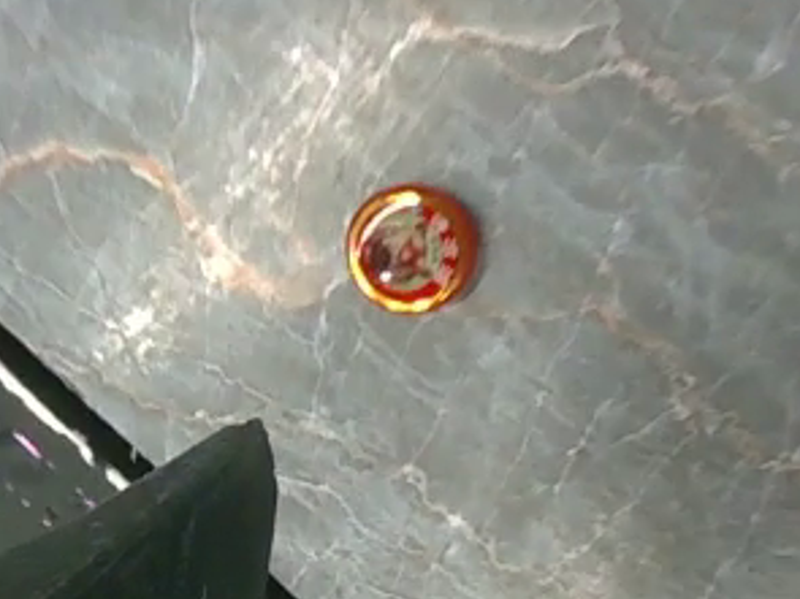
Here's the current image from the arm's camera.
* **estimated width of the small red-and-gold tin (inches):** 1.0
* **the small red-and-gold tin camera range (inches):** 9.2
